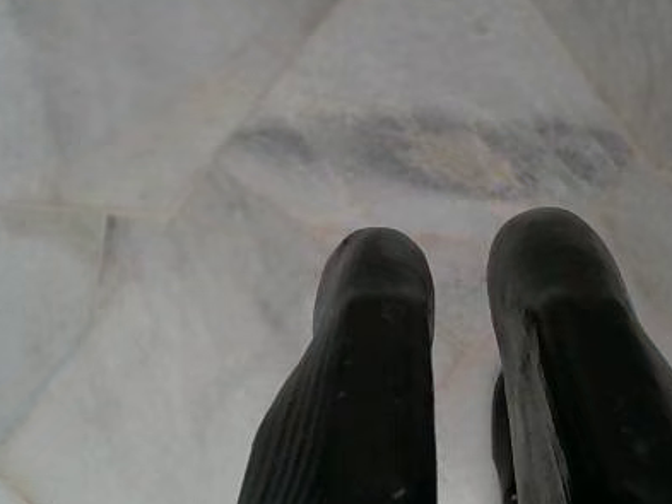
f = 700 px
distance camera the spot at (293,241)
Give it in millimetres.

About 678 millimetres

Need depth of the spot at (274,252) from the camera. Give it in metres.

About 0.682 metres

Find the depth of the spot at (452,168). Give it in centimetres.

About 64.9 centimetres

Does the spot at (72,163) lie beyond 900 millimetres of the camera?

No

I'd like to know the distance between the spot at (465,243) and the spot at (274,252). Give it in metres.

About 0.181 metres

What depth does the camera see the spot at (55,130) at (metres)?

About 0.739 metres

